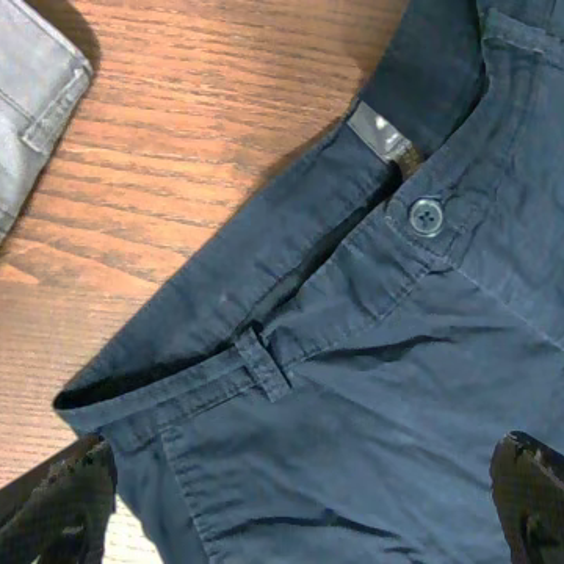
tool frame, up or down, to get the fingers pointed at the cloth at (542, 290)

Down.

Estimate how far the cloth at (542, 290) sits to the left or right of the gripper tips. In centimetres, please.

Right: 12.2 centimetres.

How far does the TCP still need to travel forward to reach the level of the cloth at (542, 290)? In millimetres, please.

Approximately 161 millimetres.

